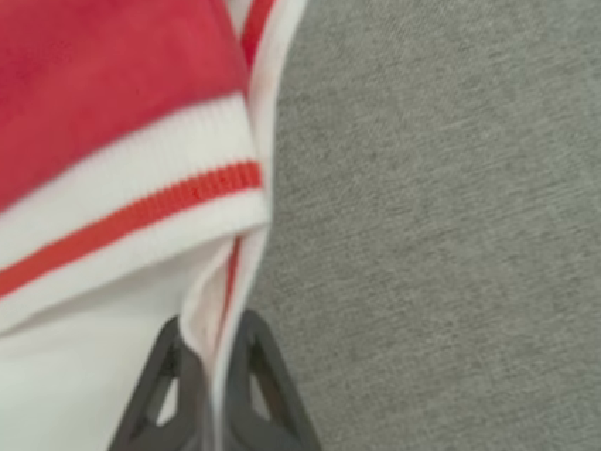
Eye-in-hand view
- estimated depth of the point at x=320, y=385: 14.5 cm
- estimated depth of the point at x=344, y=214: 15.7 cm
- the point at x=588, y=403 camera depth: 15.0 cm
- measured distance the point at x=588, y=403 to the point at x=538, y=174: 5.0 cm
